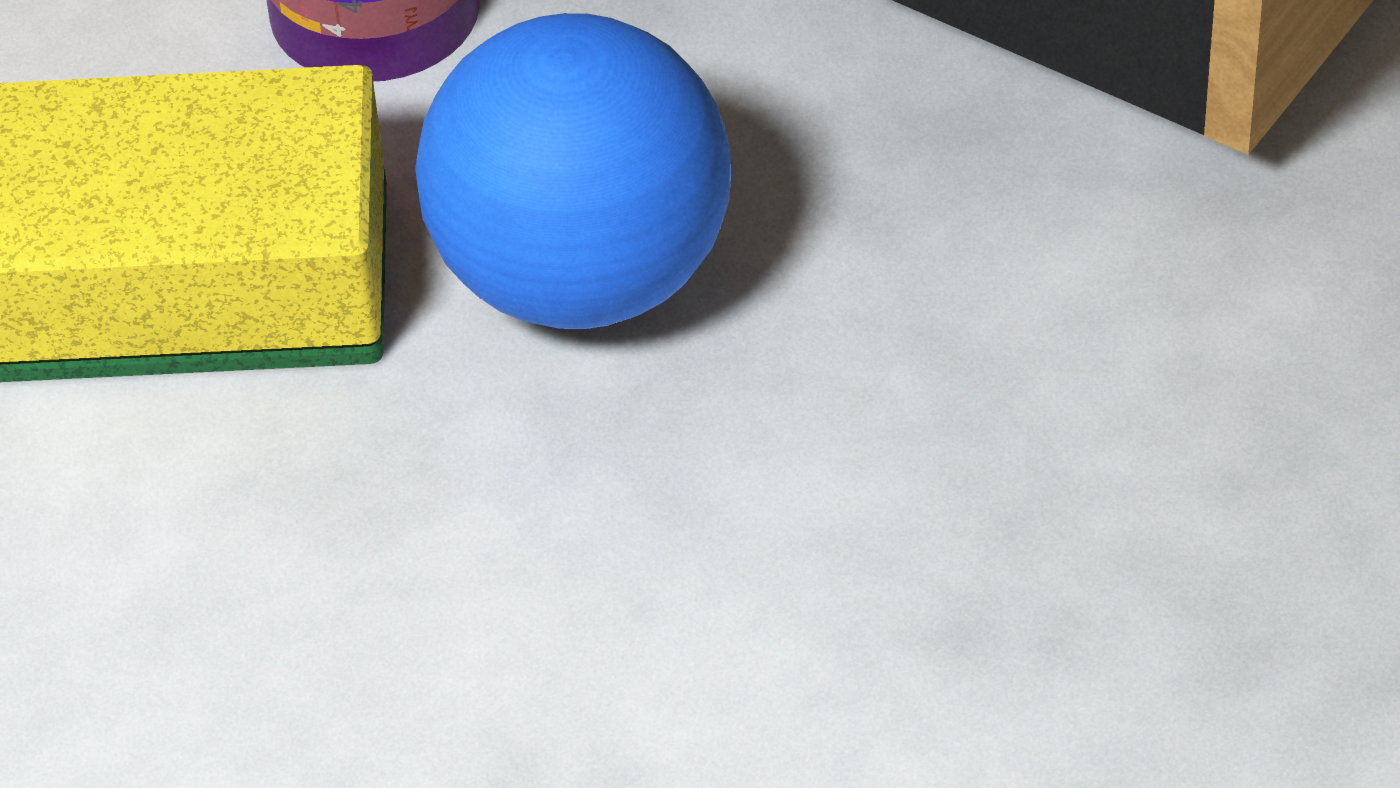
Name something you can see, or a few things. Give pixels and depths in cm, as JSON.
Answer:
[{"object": "ball", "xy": [573, 171], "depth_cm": 93.3}]

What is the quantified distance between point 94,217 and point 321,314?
5.6 cm

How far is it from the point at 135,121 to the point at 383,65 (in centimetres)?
8.2

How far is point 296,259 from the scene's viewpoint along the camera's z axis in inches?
37.51

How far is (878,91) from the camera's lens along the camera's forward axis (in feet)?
3.395

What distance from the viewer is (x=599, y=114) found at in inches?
36.84

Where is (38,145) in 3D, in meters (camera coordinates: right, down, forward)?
(-0.153, -0.058, 0.976)

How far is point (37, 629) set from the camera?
933mm

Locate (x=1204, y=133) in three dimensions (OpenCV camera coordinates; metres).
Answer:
(0.120, -0.062, 1.002)

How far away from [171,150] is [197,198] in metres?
0.017

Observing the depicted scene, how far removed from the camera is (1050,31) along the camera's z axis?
101.3 centimetres

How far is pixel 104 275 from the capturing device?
95.5 centimetres

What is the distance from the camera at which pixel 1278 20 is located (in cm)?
97.5

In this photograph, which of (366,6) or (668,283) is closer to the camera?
(668,283)

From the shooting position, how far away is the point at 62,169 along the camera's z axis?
97.1 centimetres

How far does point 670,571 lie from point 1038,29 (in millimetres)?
173
